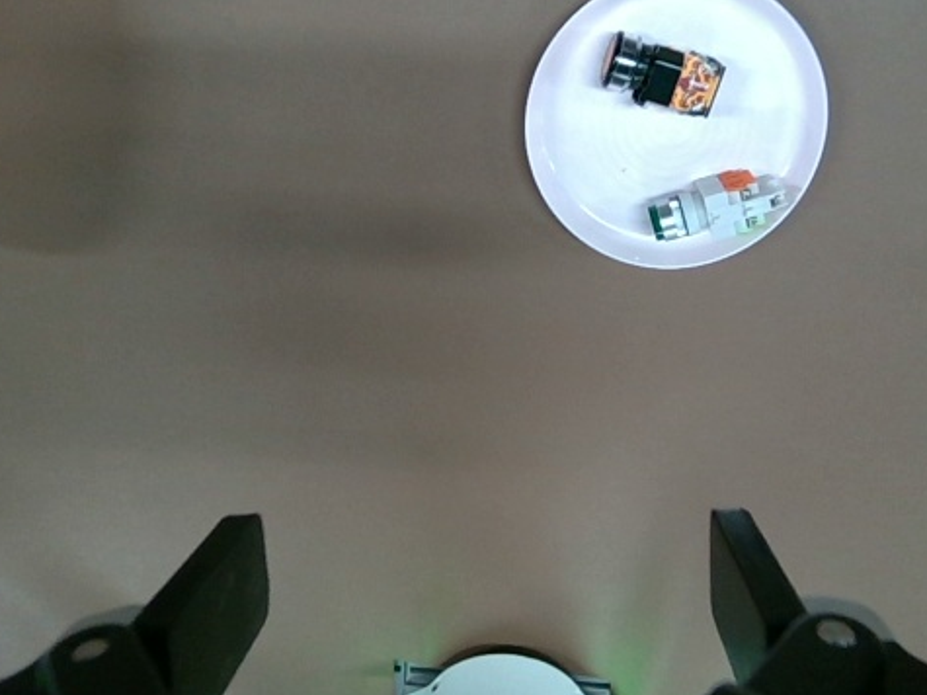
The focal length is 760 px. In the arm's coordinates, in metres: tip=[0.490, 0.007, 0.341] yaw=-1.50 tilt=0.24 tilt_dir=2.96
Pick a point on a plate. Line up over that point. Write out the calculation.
Plate: pixel (607, 155)
Where the gripper would land: (544, 173)
Offset right in the image ≈ 0.039 m
Offset up in the image ≈ 0.010 m
Image right, in the arm's axes = (cos(yaw), sin(yaw)) = (cos(-1.50), sin(-1.50)) = (0.071, -0.997)
Image up, in the arm's axes = (-sin(yaw), cos(yaw)) = (0.997, 0.071)
Move = offset right · image right + offset up · image up = 0.039 · (0.071, -0.997) + 0.010 · (0.997, 0.071) = (0.013, -0.038) m
Goal = tip + move = (0.490, 0.007) + (0.013, -0.038) = (0.503, -0.031) m
Length of the move = √(0.013² + (-0.038)²) = 0.040 m
Already lined up (within 0.02 m)? 0.040 ≥ 0.02, so no
